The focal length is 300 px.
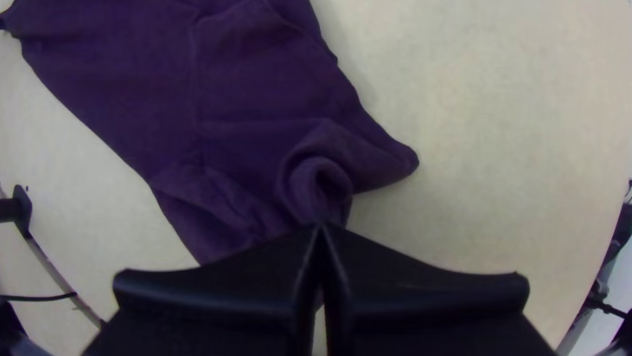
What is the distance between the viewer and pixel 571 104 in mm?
204

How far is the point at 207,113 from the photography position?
0.672ft

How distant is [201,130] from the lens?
0.204m

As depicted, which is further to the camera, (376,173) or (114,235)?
(114,235)

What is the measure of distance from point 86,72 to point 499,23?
38.7cm

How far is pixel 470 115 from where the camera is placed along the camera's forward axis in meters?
0.208

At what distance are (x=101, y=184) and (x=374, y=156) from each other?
23.5 cm

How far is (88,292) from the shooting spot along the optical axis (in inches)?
8.64

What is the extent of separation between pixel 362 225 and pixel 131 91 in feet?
0.704

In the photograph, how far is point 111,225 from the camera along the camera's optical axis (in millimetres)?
218

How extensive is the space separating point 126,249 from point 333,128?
20.4 centimetres

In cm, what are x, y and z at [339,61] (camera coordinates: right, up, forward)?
(1.7, 8.6, 20.7)

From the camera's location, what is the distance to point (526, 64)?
206 millimetres

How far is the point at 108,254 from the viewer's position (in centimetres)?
21.8

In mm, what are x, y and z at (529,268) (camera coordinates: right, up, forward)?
(190, -87, 207)

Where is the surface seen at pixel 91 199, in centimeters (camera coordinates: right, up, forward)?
(-20.9, -2.5, 21.8)

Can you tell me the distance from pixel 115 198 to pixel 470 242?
0.979 ft

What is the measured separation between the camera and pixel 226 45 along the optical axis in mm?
203

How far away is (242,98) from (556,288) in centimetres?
33.4
